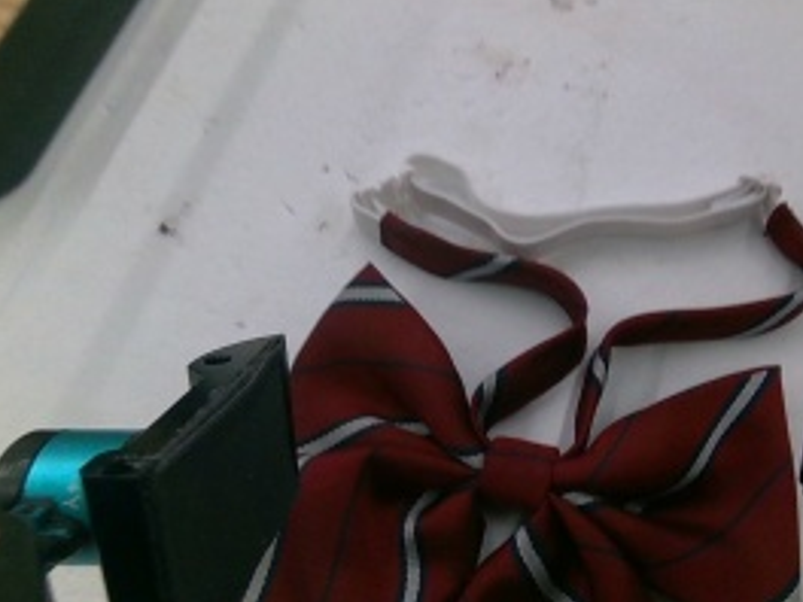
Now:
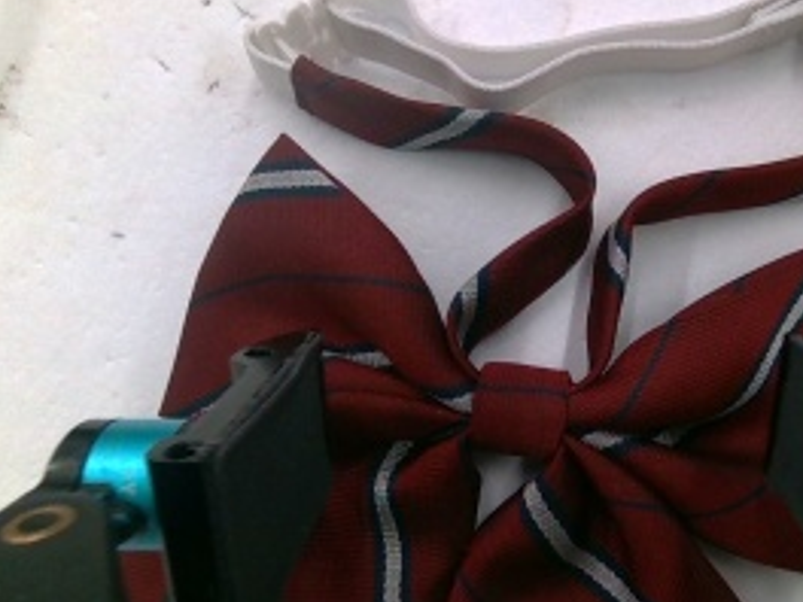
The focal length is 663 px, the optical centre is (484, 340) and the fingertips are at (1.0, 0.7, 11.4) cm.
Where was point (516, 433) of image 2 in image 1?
[512, 488]
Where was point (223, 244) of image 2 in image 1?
[317, 336]
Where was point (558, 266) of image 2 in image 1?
[557, 371]
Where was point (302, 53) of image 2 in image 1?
[389, 209]
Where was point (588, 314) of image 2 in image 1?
[577, 407]
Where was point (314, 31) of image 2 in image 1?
[399, 195]
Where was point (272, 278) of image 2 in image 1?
[349, 362]
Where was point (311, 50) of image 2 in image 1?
[396, 207]
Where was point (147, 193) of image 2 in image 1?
[266, 296]
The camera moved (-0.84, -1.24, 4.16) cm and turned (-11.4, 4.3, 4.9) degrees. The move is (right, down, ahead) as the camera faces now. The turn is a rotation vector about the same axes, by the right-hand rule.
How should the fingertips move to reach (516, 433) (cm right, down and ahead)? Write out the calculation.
In image 1: (512, 488)
Lens distortion: small
Without the rotation = (512, 488) rotated by (11.4, -4.3, -4.9) degrees = (469, 353)
Shift in y = 353 - 433 = -80 px
Pixels from centre = 353 - 340 = 13 px
Depth = (focal length × move down - pixels from centre × move ahead) / shift = (663 × (-1.24) - 13 × 4.16) / (-80) = (-822.12 - 54.08) / (-80) = -876.2 / (-80) = 11.0 cm
Right of the camera = (x - centre x) × depth / focal length = (516 - 484) × 11.0 / 663 = 0.5 cm
Down from the camera = (y - centre y) × depth / focal length = (433 - 340) × 11.0 / 663 = 1.5 cm
Offset = (right, down, depth) - fingertips = (0.5, 1.5, 11.0) - (1.0, 0.7, 11.4) = (-0.5, 0.8, -0.4) cm
Between the fingers? yes
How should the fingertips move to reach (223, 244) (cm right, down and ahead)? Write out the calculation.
In image 1: (317, 336)
Lens distortion: small
Without the rotation = (317, 336) rotated by (11.4, -4.3, -4.9) degrees = (254, 218)
Shift in x = 254 - 223 = 31 px
Pixels from centre = 254 - 484 = -230 px
Depth = (focal length × move right - pixels from centre × move ahead) / shift = (663 × (-0.84) - (-230) × 4.16) / 31 = (-556.92 - (-956.8)) / 31 = 399.88 / 31 = 12.9 cm
Right of the camera = (x - centre x) × depth / focal length = (223 - 484) × 12.9 / 663 = -5.1 cm
Down from the camera = (y - centre y) × depth / focal length = (244 - 340) × 12.9 / 663 = -1.9 cm
Offset = (right, down, depth) - fingertips = (-5.1, -1.9, 12.9) - (1.0, 0.7, 11.4) = (-6.1, -2.6, 1.5) cm
Between the fingers? no
